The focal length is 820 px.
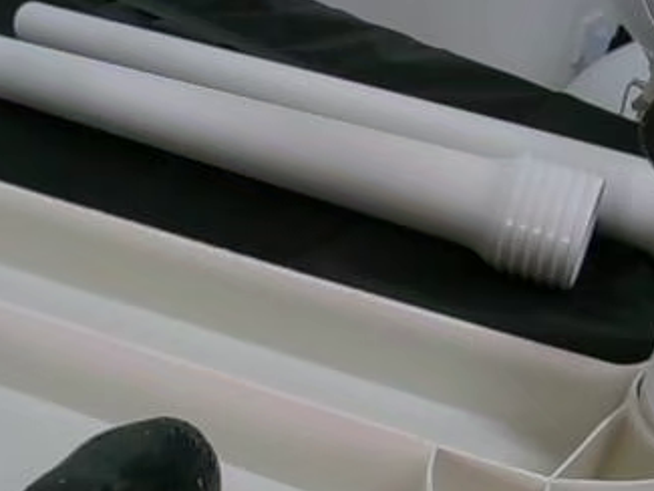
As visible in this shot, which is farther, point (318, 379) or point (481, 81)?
point (481, 81)

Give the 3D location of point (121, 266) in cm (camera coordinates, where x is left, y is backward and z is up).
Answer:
(7.0, -28.3, -0.8)

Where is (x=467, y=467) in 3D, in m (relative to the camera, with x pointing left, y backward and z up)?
(-0.039, -0.216, -0.061)

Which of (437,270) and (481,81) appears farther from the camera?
(481,81)

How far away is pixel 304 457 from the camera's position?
8.84 inches

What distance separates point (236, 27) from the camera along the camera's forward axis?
532 mm

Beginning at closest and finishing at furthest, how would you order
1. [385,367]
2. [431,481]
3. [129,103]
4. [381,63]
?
[431,481]
[385,367]
[129,103]
[381,63]

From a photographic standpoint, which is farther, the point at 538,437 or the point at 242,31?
the point at 242,31

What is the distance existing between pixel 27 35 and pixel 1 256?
7.90 inches

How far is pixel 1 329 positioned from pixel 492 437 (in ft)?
0.517

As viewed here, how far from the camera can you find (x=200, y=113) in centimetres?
37.0

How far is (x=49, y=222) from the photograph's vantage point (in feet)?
0.945

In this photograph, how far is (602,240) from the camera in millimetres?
364

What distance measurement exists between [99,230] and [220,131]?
98 millimetres

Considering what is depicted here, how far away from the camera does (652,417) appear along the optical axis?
0.747 ft

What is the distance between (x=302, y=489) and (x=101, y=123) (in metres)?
0.228

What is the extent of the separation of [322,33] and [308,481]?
38.5 centimetres

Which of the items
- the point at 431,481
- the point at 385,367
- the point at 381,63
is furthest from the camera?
the point at 381,63

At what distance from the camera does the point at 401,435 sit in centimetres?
21.8

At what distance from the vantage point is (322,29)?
559 millimetres

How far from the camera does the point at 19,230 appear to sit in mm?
290

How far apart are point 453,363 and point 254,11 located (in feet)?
1.224

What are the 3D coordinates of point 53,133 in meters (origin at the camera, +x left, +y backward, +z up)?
(0.126, -0.389, 0.050)
